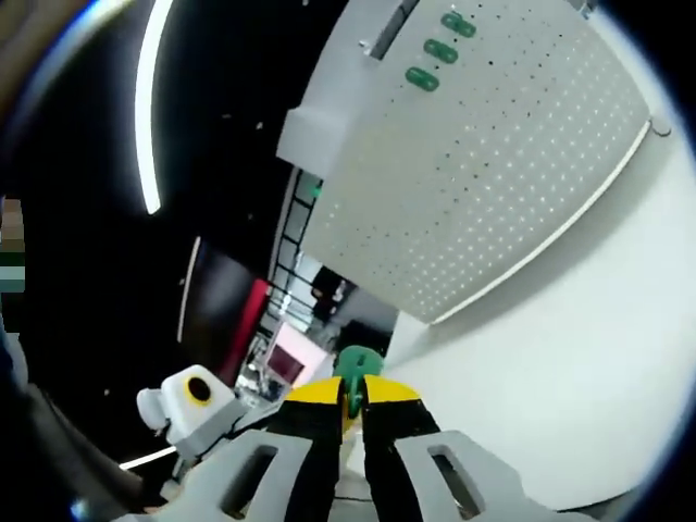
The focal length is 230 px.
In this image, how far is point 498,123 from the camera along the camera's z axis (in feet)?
0.680

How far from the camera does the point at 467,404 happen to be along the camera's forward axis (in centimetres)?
28.3

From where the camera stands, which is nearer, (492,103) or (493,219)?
(492,103)

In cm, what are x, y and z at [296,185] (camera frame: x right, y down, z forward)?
(-100.8, -152.0, 389.9)

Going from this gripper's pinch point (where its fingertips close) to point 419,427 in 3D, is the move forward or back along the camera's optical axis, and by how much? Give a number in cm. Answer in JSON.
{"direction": "back", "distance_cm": 6.7}

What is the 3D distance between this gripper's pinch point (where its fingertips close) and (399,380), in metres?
0.469

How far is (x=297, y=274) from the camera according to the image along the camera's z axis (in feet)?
18.187

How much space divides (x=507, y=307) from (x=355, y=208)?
316 millimetres

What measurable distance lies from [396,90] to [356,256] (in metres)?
0.318

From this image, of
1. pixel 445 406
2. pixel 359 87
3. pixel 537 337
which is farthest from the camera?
pixel 359 87

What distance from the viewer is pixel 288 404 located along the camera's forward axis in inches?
2.93

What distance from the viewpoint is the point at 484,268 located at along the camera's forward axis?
0.371 m

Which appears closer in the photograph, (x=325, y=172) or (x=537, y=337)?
(x=537, y=337)

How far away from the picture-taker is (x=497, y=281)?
376 mm

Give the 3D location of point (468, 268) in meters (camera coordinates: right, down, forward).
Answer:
(0.212, -0.002, 0.385)

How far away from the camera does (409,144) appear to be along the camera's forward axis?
279 millimetres

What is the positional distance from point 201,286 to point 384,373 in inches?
27.60

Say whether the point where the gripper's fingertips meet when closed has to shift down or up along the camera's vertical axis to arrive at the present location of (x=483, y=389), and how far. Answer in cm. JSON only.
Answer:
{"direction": "down", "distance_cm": 12.7}

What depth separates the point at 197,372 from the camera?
0.494 feet

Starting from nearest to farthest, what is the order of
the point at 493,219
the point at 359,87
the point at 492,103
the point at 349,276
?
the point at 492,103
the point at 493,219
the point at 349,276
the point at 359,87

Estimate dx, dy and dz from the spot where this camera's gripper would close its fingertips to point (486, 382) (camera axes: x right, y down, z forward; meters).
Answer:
(0.193, 0.116, 0.148)

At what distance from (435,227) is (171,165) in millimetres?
2438

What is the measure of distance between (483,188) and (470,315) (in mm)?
255

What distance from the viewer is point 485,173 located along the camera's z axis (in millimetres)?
264

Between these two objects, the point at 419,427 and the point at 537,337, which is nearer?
the point at 419,427

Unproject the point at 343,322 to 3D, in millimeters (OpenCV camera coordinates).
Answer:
(-112, 661, 2819)

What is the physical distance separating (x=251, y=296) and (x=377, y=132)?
2.071 feet
